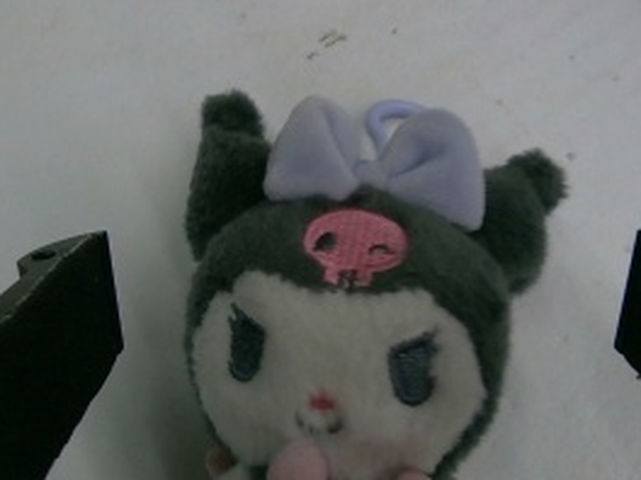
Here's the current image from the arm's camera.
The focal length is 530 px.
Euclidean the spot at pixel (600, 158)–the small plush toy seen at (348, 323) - 12cm
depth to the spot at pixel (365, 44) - 17cm
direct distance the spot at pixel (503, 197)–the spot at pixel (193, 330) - 7cm
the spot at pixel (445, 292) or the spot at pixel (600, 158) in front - The spot at pixel (445, 292)
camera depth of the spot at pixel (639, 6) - 18cm
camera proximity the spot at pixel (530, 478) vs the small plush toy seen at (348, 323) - The small plush toy seen at (348, 323)
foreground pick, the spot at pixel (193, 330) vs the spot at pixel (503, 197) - The spot at pixel (193, 330)
